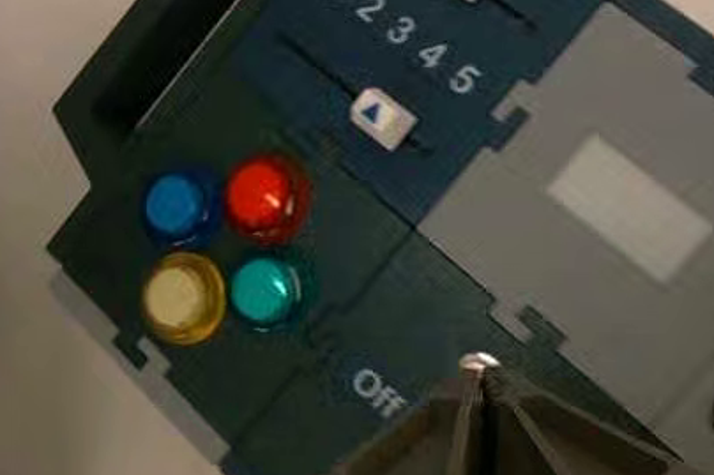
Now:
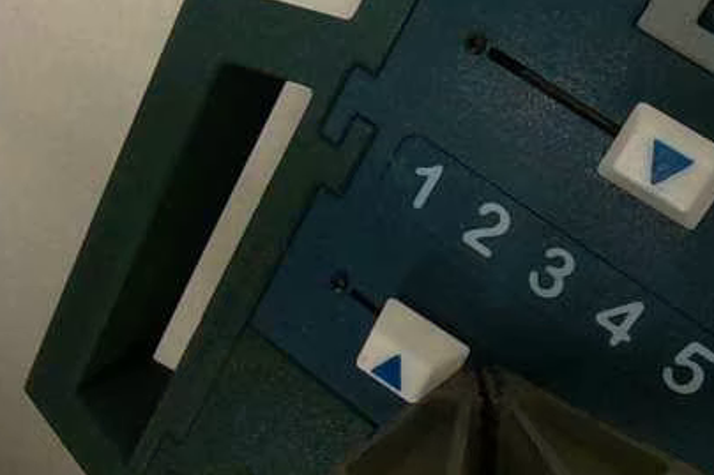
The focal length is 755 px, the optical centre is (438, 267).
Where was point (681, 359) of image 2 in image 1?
[460, 74]
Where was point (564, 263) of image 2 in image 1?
[407, 25]
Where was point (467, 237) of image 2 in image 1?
[359, 11]
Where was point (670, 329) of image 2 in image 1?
[457, 58]
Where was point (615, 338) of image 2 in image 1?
[429, 63]
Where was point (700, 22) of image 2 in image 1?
out of view
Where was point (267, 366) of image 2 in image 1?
[227, 88]
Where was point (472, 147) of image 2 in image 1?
out of view
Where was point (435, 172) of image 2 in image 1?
out of view
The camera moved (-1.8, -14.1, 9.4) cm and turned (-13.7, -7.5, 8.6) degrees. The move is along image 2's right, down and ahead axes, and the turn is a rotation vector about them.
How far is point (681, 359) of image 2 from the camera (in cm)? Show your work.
Same point in image 1: (460, 74)
Lens distortion: small
With the camera's turn undone = (460, 74) rotated by (13.7, 7.5, -8.6) degrees = (520, -147)
Parallax in y = -147 - 359 = -506 px
Pixels from centre = -147 - 267 = -414 px
Depth = (focal length × move down - pixels from centre × move ahead) / parallax = (755 × (-14.1) - (-414) × 9.4) / (-506) = (-10645.5 - (-3891.6)) / (-506) = -6753.9 / (-506) = 13.3 cm
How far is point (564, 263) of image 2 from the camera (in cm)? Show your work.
Same point in image 1: (407, 25)
Lens distortion: small
With the camera's turn undone = (407, 25) rotated by (13.7, 7.5, -8.6) degrees = (454, -194)
Parallax in y = -194 - 263 = -457 px
Pixels from centre = -194 - 267 = -461 px
Depth = (focal length × move down - pixels from centre × move ahead) / parallax = (755 × (-14.1) - (-461) × 9.4) / (-457) = (-10645.5 - (-4333.4)) / (-457) = -6312.1 / (-457) = 13.8 cm
